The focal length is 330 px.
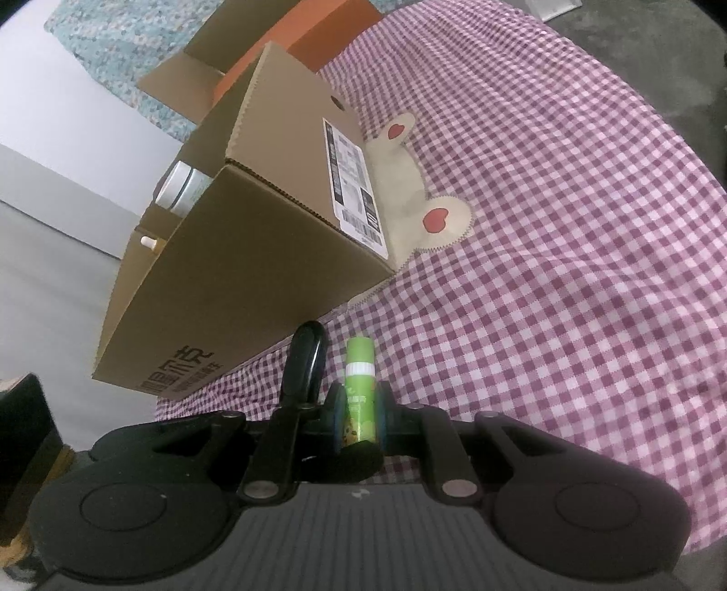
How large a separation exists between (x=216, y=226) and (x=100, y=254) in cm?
128.4

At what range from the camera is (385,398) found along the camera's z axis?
0.360 ft

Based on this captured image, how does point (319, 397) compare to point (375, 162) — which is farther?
point (375, 162)

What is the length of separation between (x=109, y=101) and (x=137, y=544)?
1.590 metres

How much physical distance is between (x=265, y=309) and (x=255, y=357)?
0.237ft

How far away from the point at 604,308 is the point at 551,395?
0.039m

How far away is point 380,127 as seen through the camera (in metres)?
0.250

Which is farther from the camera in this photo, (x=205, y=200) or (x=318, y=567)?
(x=205, y=200)

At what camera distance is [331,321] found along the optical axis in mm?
206

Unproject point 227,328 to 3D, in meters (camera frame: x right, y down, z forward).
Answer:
(-0.087, 0.012, 0.209)

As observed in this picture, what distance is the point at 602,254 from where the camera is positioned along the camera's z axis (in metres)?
0.111

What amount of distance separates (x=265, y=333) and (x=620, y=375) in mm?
203

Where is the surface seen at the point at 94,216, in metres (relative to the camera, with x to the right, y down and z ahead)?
(-0.900, -0.317, 0.850)

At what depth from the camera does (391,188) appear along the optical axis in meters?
0.212

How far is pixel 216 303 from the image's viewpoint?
0.602ft

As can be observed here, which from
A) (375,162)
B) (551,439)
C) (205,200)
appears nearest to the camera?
(551,439)

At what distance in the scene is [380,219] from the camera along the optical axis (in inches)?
7.87

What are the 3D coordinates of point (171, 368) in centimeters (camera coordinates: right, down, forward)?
(-16.2, 5.0, 25.7)

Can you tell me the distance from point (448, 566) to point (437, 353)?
11.6 centimetres

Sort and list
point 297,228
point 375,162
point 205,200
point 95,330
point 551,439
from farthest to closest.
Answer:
point 95,330 → point 375,162 → point 297,228 → point 205,200 → point 551,439

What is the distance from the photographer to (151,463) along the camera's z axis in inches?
2.27

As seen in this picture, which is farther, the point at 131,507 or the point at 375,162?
the point at 375,162

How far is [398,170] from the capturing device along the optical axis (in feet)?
0.700
